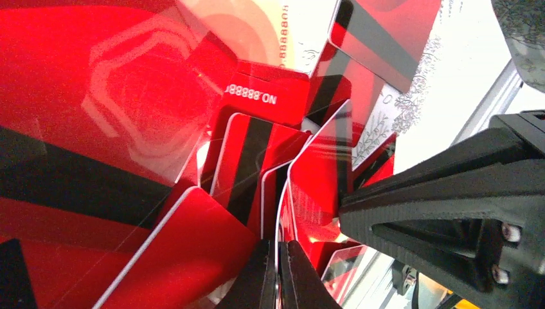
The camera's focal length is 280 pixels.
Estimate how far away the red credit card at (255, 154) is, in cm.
8.7
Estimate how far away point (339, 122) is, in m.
0.120
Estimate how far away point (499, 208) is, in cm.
9.4
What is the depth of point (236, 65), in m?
0.074
